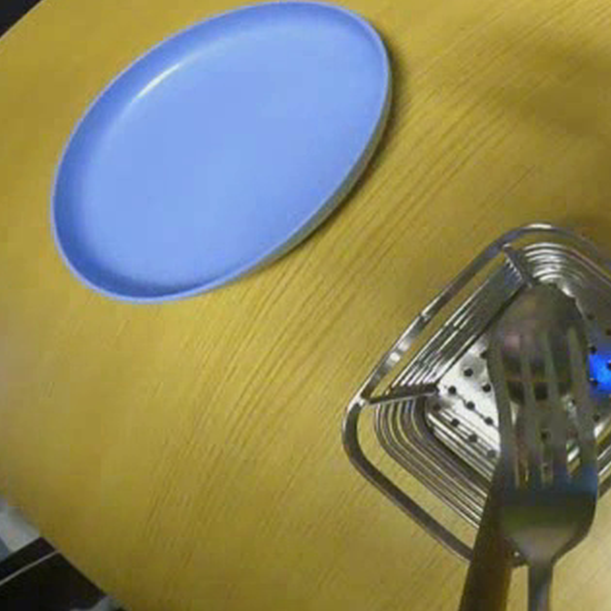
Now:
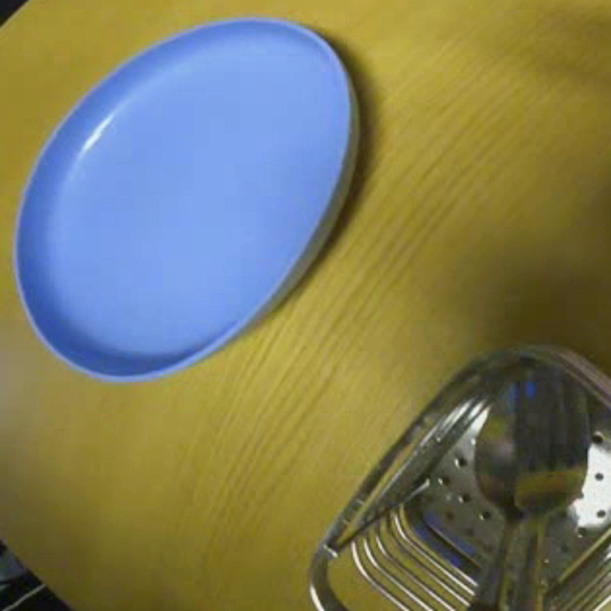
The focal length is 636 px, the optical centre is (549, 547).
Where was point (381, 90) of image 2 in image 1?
[409, 65]
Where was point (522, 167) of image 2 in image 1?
[527, 133]
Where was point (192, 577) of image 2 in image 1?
[191, 504]
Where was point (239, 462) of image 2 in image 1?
[251, 386]
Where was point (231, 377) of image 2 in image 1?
[252, 306]
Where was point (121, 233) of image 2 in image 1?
[157, 182]
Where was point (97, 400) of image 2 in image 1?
[114, 335]
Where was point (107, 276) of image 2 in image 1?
[140, 219]
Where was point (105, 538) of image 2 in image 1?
[105, 472]
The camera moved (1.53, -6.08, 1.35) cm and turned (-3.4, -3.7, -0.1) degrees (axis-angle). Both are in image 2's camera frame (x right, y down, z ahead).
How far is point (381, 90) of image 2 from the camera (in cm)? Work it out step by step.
In image 1: (409, 65)
Lens distortion: too large to triangulate
Depth ~ 19.0 cm
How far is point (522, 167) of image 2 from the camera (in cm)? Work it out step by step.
In image 1: (527, 133)
Lens distortion: too large to triangulate
Depth ~ 20.2 cm
